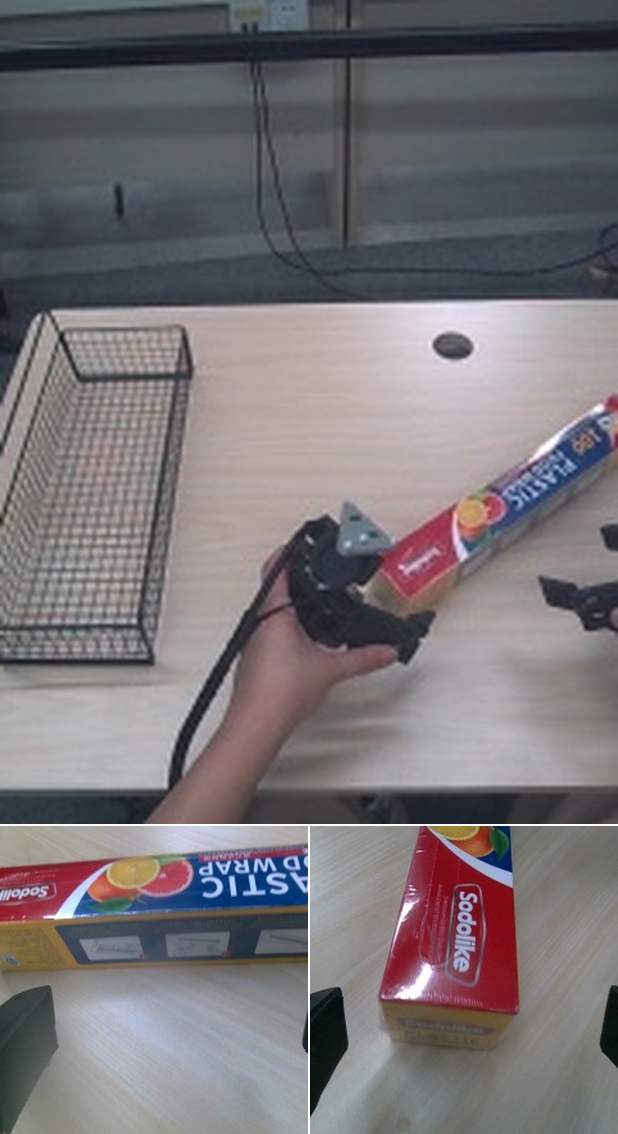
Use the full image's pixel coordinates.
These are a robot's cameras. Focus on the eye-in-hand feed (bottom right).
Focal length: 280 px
<question>More than 400 mm between the camera and point [582, 909]? Yes or no?</question>
<answer>No</answer>
<question>More than 100 mm between the camera and point [310, 971]? Yes or no?</question>
<answer>Yes</answer>
<question>More than 200 mm between the camera and the box at [451, 935]? Yes or no?</question>
<answer>No</answer>
<question>More than 80 mm between the camera and point [546, 1027]? Yes or no?</question>
<answer>Yes</answer>
<question>More than 300 mm between the camera and point [573, 1060]? Yes or no?</question>
<answer>No</answer>
<question>More than 72 mm between the camera and point [536, 1081]? Yes or no?</question>
<answer>Yes</answer>
<question>How far away from the viewer does point [598, 929] sit?</question>
<answer>~202 mm</answer>
<question>What's the distance to point [348, 861] from the camera position?</question>
<answer>~203 mm</answer>
